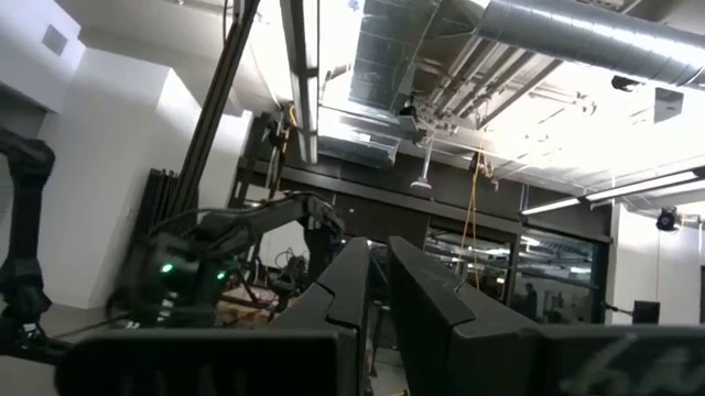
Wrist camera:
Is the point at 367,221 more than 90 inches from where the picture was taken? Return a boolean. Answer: True
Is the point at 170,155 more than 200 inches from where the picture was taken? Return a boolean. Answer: False
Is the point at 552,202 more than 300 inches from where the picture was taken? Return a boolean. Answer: False
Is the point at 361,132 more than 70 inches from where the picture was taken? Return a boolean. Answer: True
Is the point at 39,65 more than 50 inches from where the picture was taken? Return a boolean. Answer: True
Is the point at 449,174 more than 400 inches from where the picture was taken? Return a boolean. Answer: False
